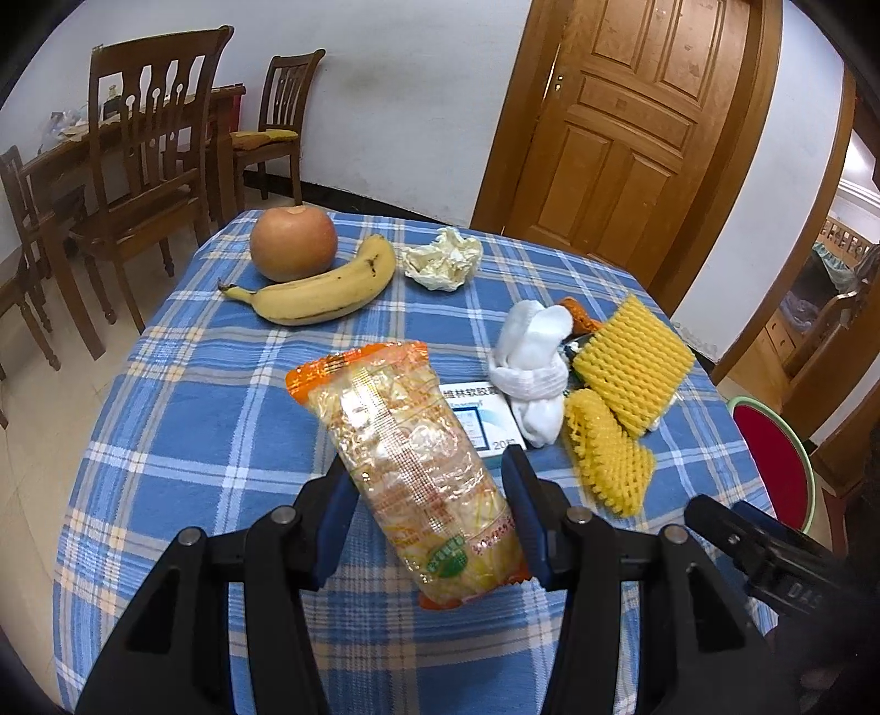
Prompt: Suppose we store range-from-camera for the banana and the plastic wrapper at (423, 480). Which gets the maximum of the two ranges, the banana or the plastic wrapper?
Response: the banana

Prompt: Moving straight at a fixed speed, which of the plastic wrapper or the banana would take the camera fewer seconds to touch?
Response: the plastic wrapper

